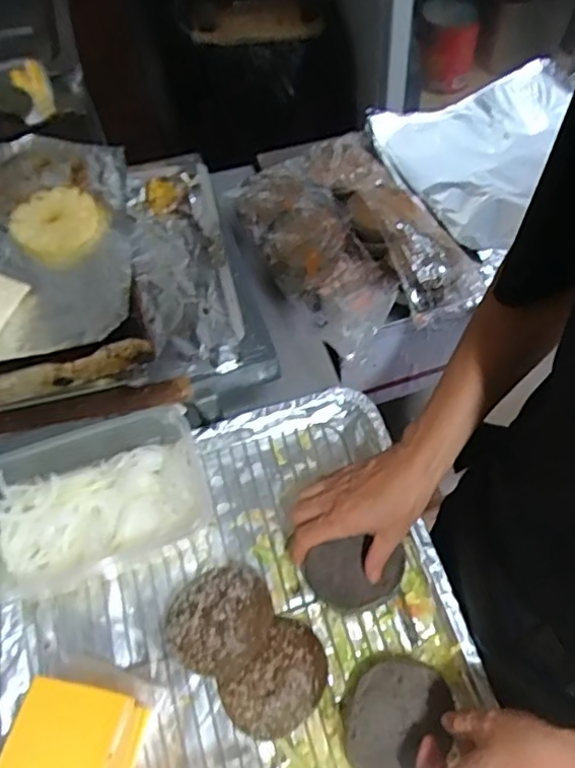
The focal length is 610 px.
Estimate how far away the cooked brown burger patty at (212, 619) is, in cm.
52.6
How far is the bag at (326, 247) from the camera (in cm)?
76.4
